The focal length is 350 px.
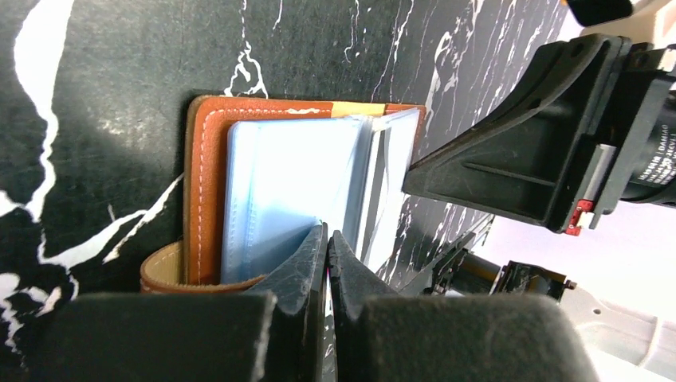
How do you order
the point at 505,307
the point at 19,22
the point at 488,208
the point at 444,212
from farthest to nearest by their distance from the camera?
1. the point at 444,212
2. the point at 488,208
3. the point at 19,22
4. the point at 505,307

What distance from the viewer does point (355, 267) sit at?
0.098 m

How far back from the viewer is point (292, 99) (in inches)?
4.56

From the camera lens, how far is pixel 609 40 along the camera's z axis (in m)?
0.163

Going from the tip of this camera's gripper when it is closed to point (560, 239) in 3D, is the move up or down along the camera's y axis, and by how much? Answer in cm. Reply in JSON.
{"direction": "down", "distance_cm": 7.1}

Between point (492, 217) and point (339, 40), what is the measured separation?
0.712 metres

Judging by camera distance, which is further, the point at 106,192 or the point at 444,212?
the point at 444,212

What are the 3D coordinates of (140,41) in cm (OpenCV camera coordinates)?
(-4.0, -3.2, 7.2)

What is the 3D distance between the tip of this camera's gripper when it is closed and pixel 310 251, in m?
0.037

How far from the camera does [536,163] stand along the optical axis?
0.191 meters

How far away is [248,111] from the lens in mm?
98

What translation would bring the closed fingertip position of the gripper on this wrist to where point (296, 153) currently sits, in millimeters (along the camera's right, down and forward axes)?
(-9, -32, -33)

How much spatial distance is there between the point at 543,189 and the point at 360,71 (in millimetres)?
124

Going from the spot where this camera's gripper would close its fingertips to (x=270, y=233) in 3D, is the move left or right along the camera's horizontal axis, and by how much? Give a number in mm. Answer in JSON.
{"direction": "left", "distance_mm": 19}

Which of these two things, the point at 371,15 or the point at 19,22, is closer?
the point at 19,22

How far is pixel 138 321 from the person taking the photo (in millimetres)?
32

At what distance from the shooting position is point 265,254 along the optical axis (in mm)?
119

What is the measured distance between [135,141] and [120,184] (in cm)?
1.1

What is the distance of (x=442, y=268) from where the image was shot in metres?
0.459

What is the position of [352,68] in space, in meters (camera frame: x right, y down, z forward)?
(0.008, -0.050, 0.137)

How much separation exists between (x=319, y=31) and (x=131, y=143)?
0.070m

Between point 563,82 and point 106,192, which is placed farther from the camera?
point 563,82

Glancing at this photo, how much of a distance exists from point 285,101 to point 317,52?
0.023m

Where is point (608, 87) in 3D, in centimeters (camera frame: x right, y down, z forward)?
(13.7, -5.3, 16.9)

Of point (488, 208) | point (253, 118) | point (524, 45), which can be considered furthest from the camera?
point (524, 45)

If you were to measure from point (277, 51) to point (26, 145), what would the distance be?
0.217 feet

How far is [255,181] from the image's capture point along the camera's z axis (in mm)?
104
